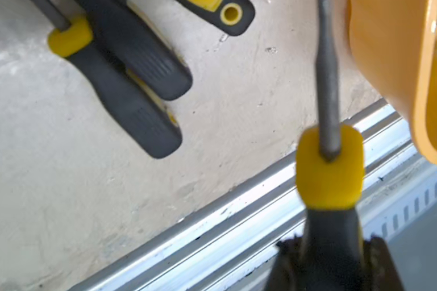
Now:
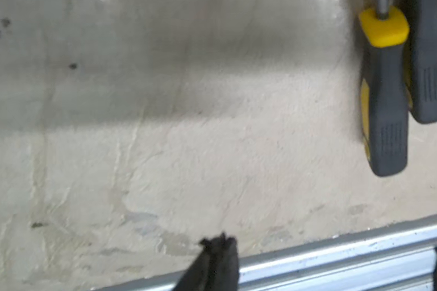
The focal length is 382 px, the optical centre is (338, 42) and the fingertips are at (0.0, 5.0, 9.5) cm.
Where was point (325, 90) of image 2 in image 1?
[73, 106]
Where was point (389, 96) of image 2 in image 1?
[114, 91]
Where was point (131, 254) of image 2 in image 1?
out of view
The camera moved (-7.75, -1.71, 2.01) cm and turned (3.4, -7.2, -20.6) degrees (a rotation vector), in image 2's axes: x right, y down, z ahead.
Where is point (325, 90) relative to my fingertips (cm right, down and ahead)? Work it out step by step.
In image 1: (73, 106)
Lens distortion: small
Without the rotation = (73, 106) rotated by (-3.4, 7.2, 20.6) degrees = (128, 41)
Parallax in x = 128 − 325 = -197 px
Pixels from centre = 128 − 338 = -210 px
Depth = (focal length × move right − pixels from centre × move ahead) ÷ parallax = (382 × (-7.75) − (-210) × 2.01) ÷ (-197) = (-2960.5 − (-422.1)) ÷ (-197) = -2538.4 ÷ (-197) = 12.9 cm
Right of the camera = (x − centre x) × depth ÷ focal length = (325 − 338) × 12.9 ÷ 382 = -0.4 cm
Down from the camera = (y − centre y) × depth ÷ focal length = (90 − 42) × 12.9 ÷ 382 = 1.6 cm
Offset = (right, down, depth) − fingertips = (-0.4, 1.6, 12.9) − (0.0, 5.0, 9.5) = (-0.4, -3.4, 3.4) cm
Between the fingers? no
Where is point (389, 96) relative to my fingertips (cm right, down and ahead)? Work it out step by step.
In image 1: (114, 91)
Lens distortion: small
Without the rotation = (114, 91) rotated by (-3.4, 7.2, 20.6) degrees = (166, 41)
Parallax in x = 166 − 389 = -223 px
Pixels from centre = 166 − 338 = -172 px
Depth = (focal length × move right − pixels from centre × move ahead) ÷ parallax = (382 × (-7.75) − (-172) × 2.01) ÷ (-223) = (-2960.5 − (-345.72)) ÷ (-223) = -2614.78 ÷ (-223) = 11.7 cm
Right of the camera = (x − centre x) × depth ÷ focal length = (389 − 338) × 11.7 ÷ 382 = 1.6 cm
Down from the camera = (y − centre y) × depth ÷ focal length = (96 − 42) × 11.7 ÷ 382 = 1.7 cm
Offset = (right, down, depth) − fingertips = (1.6, 1.7, 11.7) − (0.0, 5.0, 9.5) = (1.6, -3.3, 2.2) cm
Between the fingers? no
